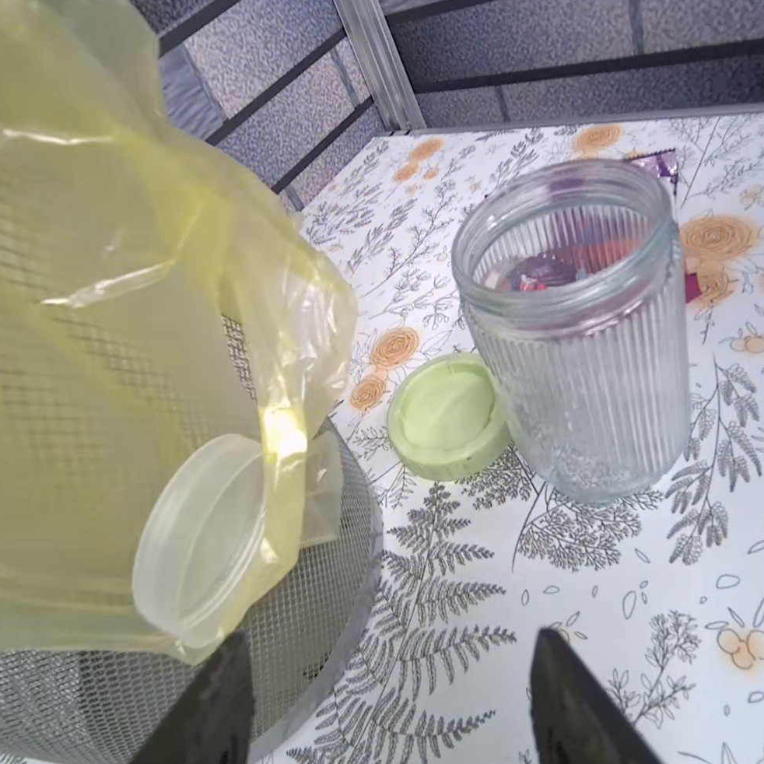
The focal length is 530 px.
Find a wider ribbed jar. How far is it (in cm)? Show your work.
Position in the image: (565, 250)
Endpoints: (543, 169), (631, 492)
Size in the image = √((631 - 543)² + (492 - 169)²) = 335 px
Real size ≈ 13.7 cm
Depth = focal length × real size / size in the image = 530 × 13.7 / 335 = 21.7 cm
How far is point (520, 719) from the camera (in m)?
0.212
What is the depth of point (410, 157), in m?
0.596
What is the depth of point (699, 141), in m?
0.401
